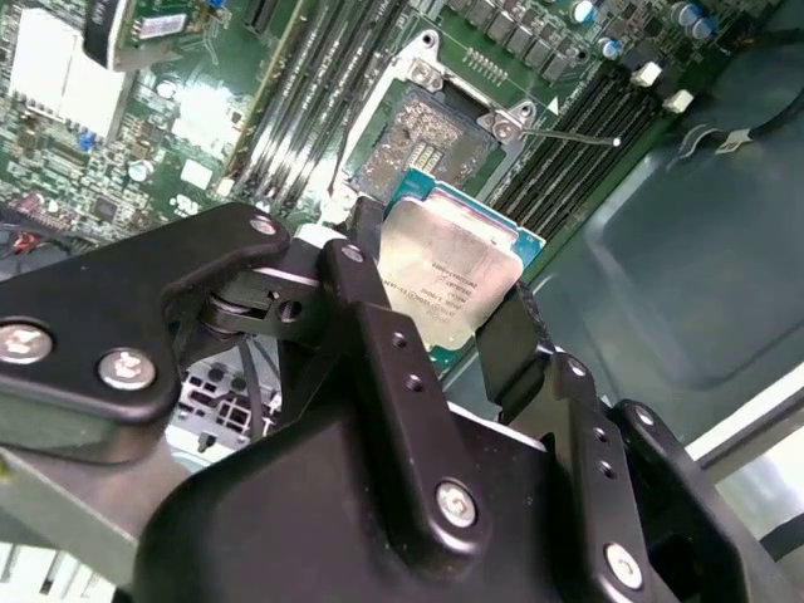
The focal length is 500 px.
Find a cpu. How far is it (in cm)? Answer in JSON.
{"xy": [449, 282], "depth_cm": 14.8}
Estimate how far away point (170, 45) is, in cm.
20.2
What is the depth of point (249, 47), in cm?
22.4
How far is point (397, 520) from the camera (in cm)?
6.3
